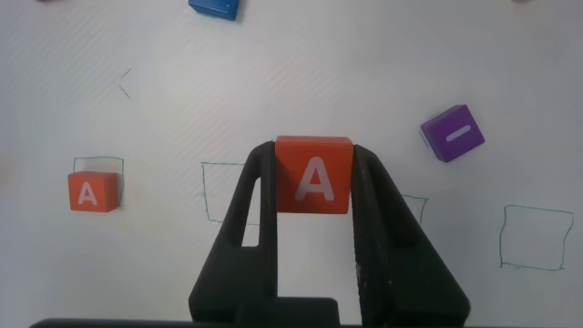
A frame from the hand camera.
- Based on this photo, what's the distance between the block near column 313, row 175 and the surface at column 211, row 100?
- 5.4 in
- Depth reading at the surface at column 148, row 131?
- 9.1 in
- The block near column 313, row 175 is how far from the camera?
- 4.6 in
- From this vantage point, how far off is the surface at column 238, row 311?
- 2.4 in
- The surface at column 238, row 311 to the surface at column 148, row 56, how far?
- 8.6 in
